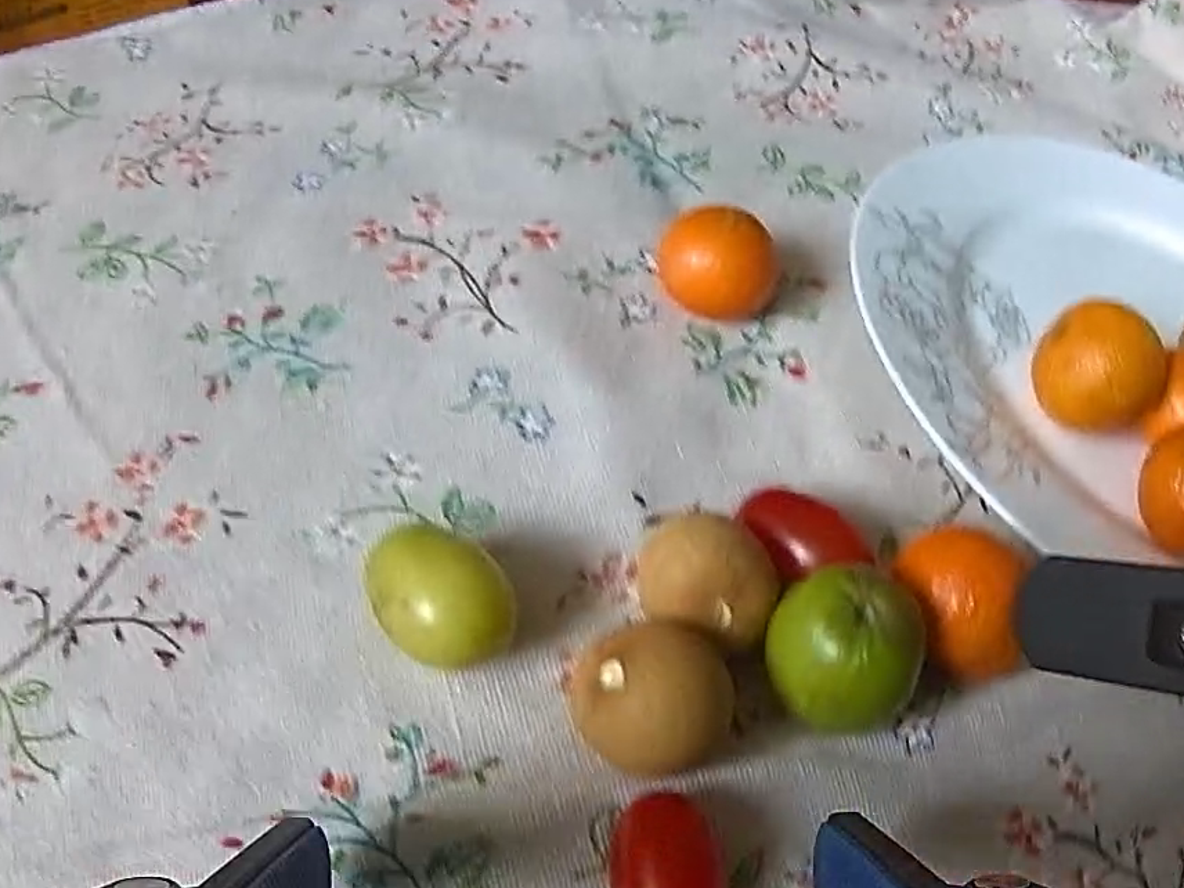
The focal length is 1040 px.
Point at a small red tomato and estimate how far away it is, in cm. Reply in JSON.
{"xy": [661, 863], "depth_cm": 16.2}
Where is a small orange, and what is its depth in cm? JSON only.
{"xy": [715, 252], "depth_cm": 23.8}
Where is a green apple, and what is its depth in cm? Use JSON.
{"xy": [847, 638], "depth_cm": 17.4}
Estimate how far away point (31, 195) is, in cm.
26.4
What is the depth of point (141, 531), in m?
0.205
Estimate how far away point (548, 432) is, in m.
0.227
